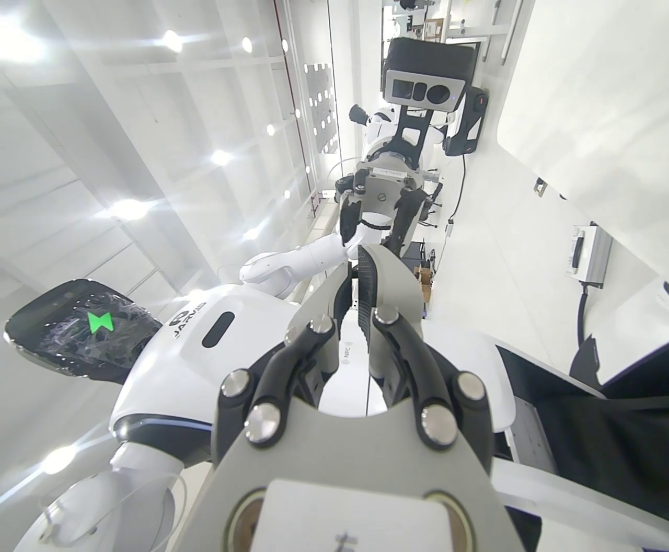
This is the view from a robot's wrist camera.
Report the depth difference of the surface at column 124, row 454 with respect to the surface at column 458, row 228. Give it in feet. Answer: Roughly -9.6 feet
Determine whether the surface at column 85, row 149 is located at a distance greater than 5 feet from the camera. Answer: Yes
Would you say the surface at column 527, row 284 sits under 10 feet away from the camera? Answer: Yes
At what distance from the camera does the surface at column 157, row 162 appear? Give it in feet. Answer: Roughly 12.9 feet
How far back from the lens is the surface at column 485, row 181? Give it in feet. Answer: Roughly 8.1 feet
